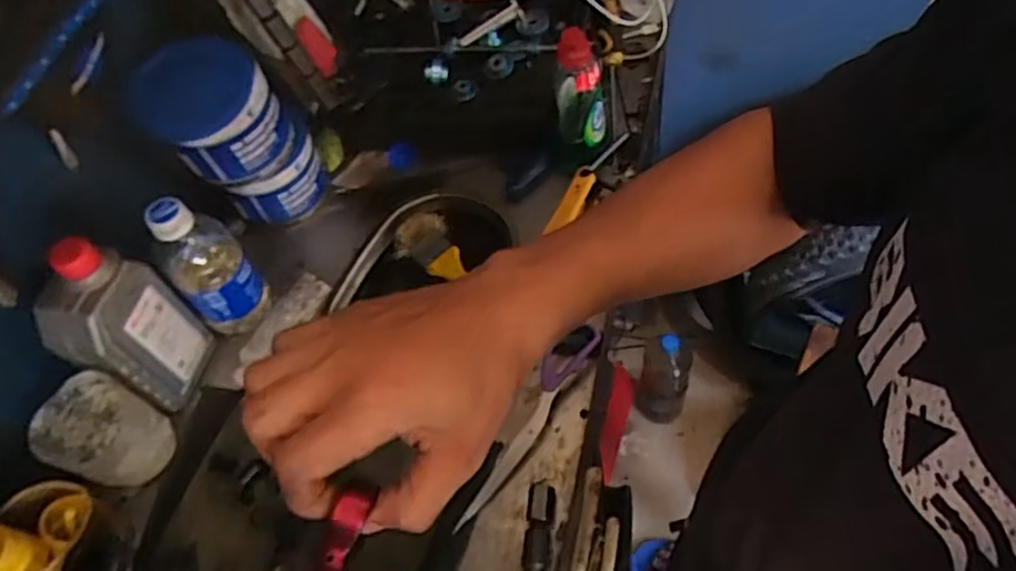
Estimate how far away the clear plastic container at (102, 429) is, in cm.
60.1
